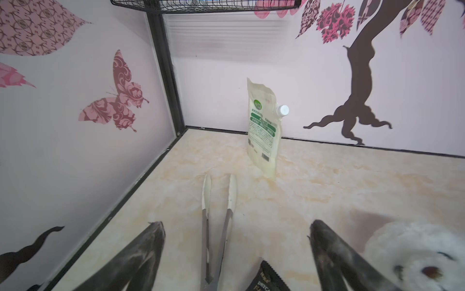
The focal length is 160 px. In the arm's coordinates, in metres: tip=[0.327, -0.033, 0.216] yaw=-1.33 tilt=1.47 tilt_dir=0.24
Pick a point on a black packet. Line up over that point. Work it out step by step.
Black packet: at (267, 276)
Going straight down, the gripper lands: below the picture
Error right in the picture ≈ 0.044 m
Error up in the picture ≈ 0.047 m
Picture right, in the arm's axes = (cos(yaw), sin(yaw)) = (cos(-1.33), sin(-1.33)) = (0.238, -0.971)
Picture up, in the arm's axes = (-sin(yaw), cos(yaw)) = (0.971, 0.238)
Move = error right × picture right + error up × picture up = 0.044 × (0.238, -0.971) + 0.047 × (0.971, 0.238) = (0.056, -0.032) m
New position = tip + move = (0.327, -0.033) + (0.056, -0.032) = (0.383, -0.065) m
Distance to move = √(0.056² + (-0.032)²) = 0.064 m
Lined up before moving (within 0.02 m)? 0.064 ≥ 0.02, so no
